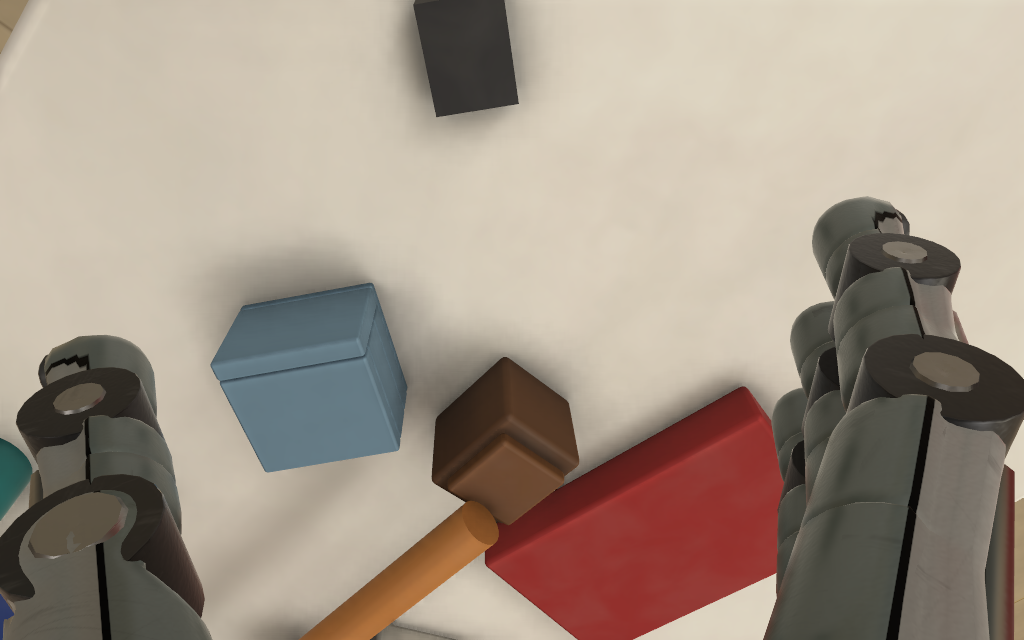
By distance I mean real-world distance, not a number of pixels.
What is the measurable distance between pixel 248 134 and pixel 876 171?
33.7 centimetres

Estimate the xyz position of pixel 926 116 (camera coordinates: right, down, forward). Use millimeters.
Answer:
(219, -108, 362)

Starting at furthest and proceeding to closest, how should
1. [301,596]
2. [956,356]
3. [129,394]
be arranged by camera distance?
[301,596] → [129,394] → [956,356]

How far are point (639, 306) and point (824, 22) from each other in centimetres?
17.7

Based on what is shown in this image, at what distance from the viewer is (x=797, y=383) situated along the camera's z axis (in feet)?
1.494

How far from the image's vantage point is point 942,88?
355mm

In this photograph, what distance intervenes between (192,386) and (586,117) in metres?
0.293

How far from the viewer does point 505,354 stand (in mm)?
432

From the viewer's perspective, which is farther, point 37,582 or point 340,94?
point 340,94

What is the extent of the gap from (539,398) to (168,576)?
1.137 feet

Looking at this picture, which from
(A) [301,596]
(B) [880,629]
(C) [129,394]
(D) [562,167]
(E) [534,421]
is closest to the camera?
(B) [880,629]

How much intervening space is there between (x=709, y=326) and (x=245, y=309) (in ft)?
0.919

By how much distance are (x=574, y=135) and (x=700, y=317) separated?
0.467 feet

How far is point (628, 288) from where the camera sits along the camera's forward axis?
0.410 meters

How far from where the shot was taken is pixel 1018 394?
0.066 meters

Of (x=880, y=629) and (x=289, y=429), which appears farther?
(x=289, y=429)

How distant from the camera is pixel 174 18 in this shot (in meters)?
0.320

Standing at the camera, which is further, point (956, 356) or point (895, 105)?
point (895, 105)

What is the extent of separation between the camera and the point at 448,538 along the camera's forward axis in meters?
0.385

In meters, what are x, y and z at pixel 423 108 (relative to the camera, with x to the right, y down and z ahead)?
(-0.045, -0.107, 0.348)

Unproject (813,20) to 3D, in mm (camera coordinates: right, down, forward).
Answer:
(147, -146, 334)

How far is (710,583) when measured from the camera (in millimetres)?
510

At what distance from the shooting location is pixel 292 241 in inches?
15.10
